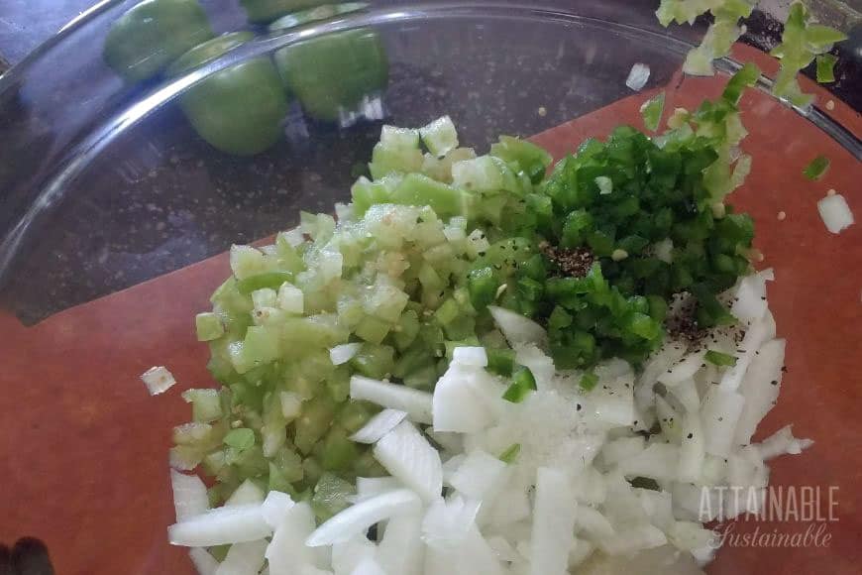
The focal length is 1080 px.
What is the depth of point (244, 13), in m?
0.38
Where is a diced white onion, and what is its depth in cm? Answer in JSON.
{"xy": [518, 327], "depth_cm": 32.1}
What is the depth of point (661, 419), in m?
0.33
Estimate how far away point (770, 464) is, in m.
0.36
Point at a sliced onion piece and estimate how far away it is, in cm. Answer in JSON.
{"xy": [363, 517], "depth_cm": 30.8}
